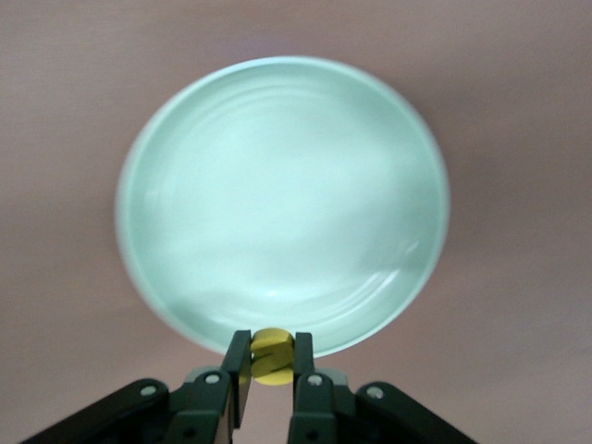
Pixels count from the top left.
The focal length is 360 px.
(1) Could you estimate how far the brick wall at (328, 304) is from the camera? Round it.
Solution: brick wall not found
(2) depth of the glossy mint green plate at (277, 203)
Round it.
Solution: 23 centimeters
